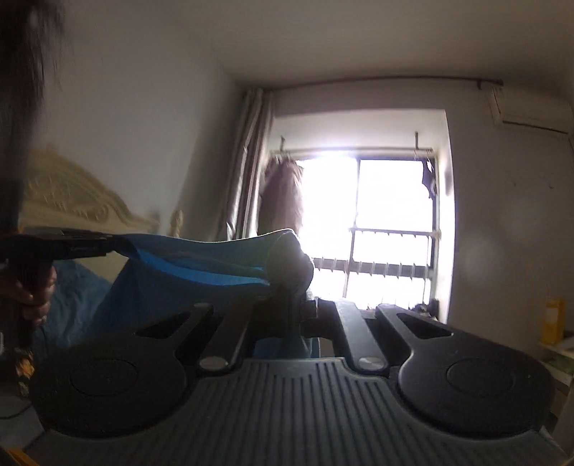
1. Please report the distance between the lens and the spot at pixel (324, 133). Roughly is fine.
Roughly 227 cm.
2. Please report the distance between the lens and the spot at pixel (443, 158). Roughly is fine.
Roughly 173 cm.
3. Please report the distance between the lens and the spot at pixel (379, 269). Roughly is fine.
Roughly 221 cm.
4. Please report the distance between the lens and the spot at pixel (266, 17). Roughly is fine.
Roughly 140 cm.
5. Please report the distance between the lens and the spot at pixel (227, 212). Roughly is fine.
Roughly 190 cm.
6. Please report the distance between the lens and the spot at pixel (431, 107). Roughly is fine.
Roughly 162 cm.
